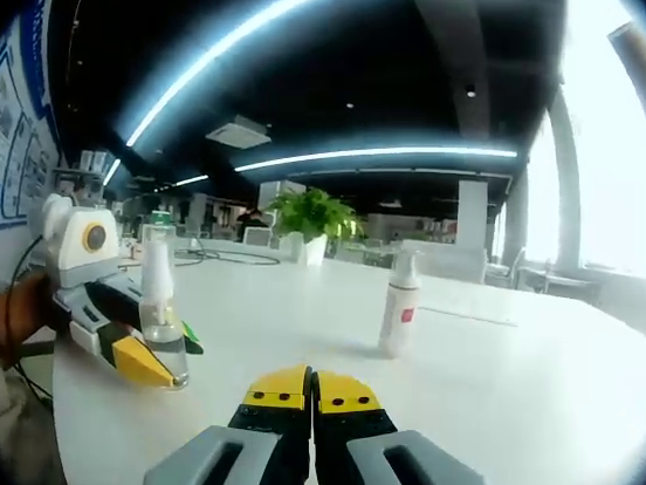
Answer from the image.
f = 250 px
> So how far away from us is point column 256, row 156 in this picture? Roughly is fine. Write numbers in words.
Four hundred fifty-nine centimetres.
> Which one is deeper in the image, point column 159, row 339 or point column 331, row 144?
Point column 331, row 144.
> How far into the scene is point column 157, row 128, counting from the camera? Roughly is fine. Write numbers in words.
Three hundred thirty-three centimetres.
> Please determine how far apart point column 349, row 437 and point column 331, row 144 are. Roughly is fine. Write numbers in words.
Four hundred thirty centimetres.
